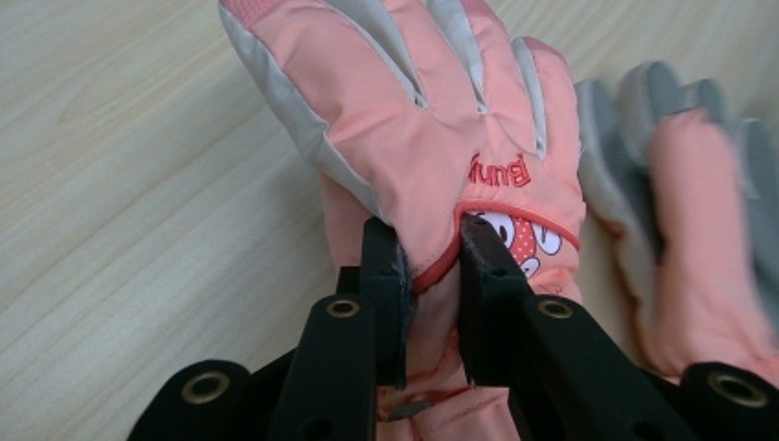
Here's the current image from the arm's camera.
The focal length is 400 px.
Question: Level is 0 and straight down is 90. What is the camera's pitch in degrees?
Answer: 69 deg.

